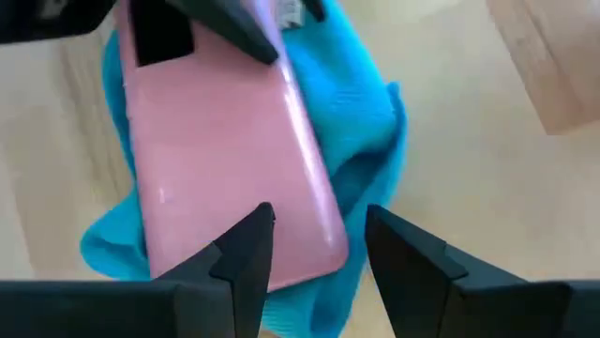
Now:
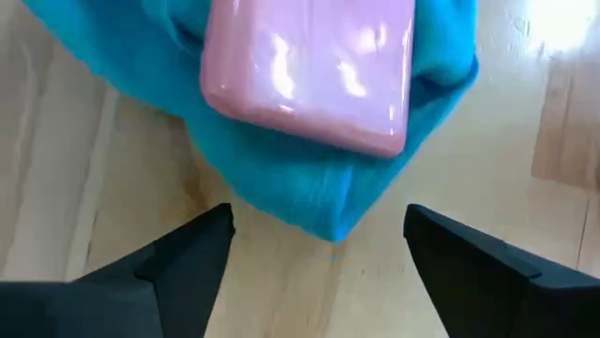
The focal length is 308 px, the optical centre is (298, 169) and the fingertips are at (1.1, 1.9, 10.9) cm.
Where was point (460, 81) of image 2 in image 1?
[394, 134]
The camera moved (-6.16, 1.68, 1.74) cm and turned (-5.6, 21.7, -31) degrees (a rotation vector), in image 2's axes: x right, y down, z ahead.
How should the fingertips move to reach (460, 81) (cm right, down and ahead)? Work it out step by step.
Same point in image 1: (394, 134)
Lens distortion: small
Without the rotation = (394, 134) rotated by (5.6, -21.7, 31) degrees = (292, 129)
Shift in x = 292 - 460 = -168 px
Pixels from centre = 292 - 298 = -6 px
Depth = (focal length * move right - pixels from centre * move ahead) / shift = (308 * (-6.16) - (-6) * 1.74) / (-168) = (-1897.28 - (-10.44)) / (-168) = -1886.84 / (-168) = 11.2 cm
Right of the camera = (x - centre x) * depth / focal length = (460 - 298) * 11.2 / 308 = 5.9 cm
Down from the camera = (y - centre y) * depth / focal length = (81 - 169) * 11.2 / 308 = -3.2 cm
Offset = (right, down, depth) - fingertips = (5.9, -3.2, 11.2) - (1.1, 1.9, 10.9) = (4.8, -5.1, 0.3) cm
Between the fingers? no
